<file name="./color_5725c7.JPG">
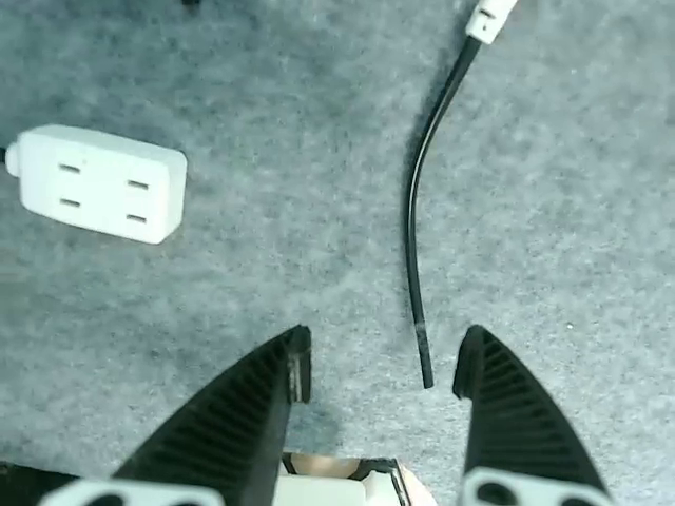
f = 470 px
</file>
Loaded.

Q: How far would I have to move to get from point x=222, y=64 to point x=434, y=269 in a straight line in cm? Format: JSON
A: {"value_cm": 10.5}
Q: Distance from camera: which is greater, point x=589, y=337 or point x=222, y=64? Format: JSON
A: {"value": "point x=589, y=337"}
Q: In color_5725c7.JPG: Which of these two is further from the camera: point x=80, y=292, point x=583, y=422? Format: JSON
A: {"value": "point x=583, y=422"}
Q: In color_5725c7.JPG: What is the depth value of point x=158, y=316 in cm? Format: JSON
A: {"value_cm": 19.4}
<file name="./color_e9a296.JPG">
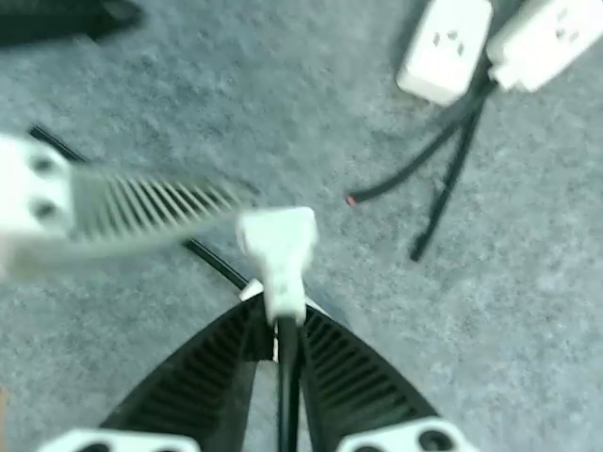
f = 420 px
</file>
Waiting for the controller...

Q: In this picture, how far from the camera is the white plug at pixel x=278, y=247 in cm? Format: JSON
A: {"value_cm": 11.5}
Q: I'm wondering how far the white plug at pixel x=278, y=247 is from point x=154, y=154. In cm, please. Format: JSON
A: {"value_cm": 11.6}
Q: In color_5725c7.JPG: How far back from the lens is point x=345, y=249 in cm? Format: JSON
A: {"value_cm": 18.2}
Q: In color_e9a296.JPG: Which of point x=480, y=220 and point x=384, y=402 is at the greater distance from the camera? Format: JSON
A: {"value": "point x=480, y=220"}
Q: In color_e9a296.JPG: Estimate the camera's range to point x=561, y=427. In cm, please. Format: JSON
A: {"value_cm": 21.0}
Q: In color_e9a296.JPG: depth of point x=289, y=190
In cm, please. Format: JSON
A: {"value_cm": 20.5}
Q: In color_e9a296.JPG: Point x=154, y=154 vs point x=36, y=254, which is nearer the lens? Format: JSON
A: {"value": "point x=36, y=254"}
